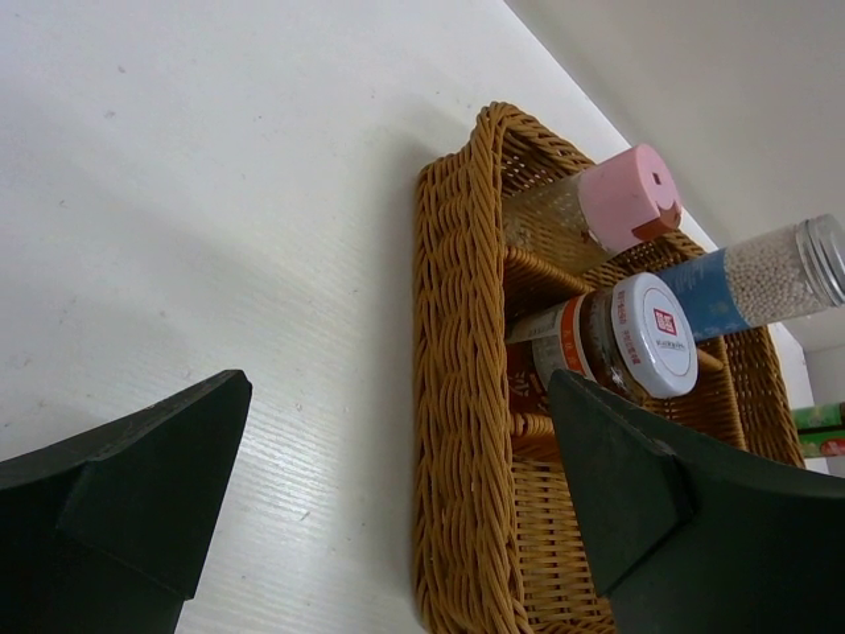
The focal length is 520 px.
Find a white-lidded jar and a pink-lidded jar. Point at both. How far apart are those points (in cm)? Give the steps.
White-lidded jar: pixel (623, 336), depth ≈ 23.5 cm
Pink-lidded jar: pixel (576, 221), depth ≈ 26.7 cm
Offset in the image plane ≈ 6.0 cm
Depth offset = 26.7 − 23.5 = 3.2 cm
Total distance = √(offset in the image plane² + depth offset²) = √(6.0² + 3.2²) = 6.8 cm
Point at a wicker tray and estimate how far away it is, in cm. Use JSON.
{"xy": [499, 564], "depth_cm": 19.1}
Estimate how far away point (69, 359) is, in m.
0.176
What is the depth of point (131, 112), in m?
0.216
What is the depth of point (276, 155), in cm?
25.8
